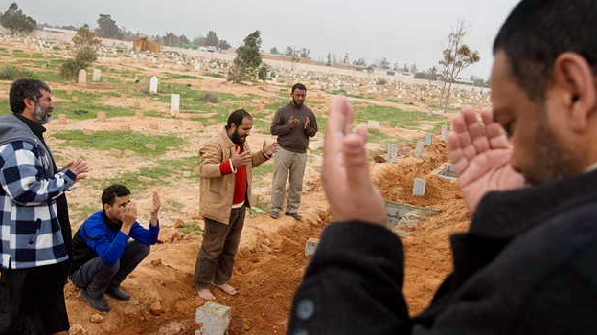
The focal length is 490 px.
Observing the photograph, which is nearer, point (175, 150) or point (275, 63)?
point (175, 150)

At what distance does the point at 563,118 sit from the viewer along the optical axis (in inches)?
29.0

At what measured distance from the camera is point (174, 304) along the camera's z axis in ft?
16.7

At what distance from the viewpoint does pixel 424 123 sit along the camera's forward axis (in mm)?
22986

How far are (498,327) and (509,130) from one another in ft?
1.23

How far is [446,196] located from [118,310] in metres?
7.51

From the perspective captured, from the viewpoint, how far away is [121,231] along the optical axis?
13.5ft

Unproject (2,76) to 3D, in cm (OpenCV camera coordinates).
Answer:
(-1223, -378, 2009)

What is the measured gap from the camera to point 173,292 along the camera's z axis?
524 cm

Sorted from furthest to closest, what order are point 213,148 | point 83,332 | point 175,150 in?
point 175,150
point 213,148
point 83,332

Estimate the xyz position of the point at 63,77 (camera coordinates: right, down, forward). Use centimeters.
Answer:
(-1128, -435, 2337)

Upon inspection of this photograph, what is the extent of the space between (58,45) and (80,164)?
182ft

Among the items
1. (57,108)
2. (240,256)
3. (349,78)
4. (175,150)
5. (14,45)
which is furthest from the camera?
(349,78)

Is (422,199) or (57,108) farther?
(57,108)

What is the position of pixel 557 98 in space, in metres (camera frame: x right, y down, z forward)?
(0.39, -0.11, 0.74)

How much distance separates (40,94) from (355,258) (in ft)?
11.6

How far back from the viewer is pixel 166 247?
6241 mm

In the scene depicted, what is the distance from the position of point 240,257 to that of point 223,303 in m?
1.25

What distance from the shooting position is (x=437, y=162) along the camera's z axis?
46.3 feet

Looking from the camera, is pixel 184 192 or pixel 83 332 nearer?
pixel 83 332

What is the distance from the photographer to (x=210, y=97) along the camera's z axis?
21801mm

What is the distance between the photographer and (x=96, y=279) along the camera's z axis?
170 inches

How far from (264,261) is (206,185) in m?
1.95
